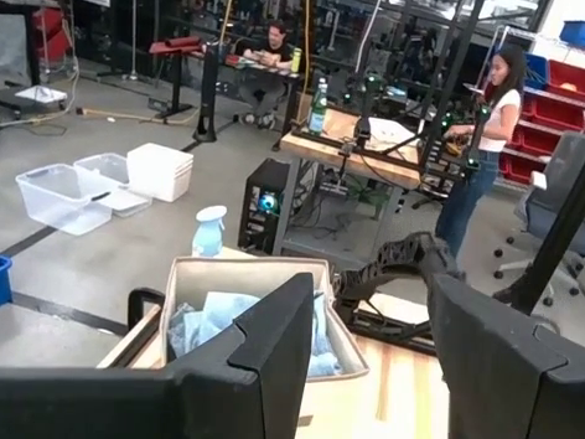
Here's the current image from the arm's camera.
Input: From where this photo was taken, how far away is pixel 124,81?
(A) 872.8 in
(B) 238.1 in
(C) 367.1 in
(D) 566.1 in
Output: B
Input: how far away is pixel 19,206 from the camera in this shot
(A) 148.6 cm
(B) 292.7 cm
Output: B
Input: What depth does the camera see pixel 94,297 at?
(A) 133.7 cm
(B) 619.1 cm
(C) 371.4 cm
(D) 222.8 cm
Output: D
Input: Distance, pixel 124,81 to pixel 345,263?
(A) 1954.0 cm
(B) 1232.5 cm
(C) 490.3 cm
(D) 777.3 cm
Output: C
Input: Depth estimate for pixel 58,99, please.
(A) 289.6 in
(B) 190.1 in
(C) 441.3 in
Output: B
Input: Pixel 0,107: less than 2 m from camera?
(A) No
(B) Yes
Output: A
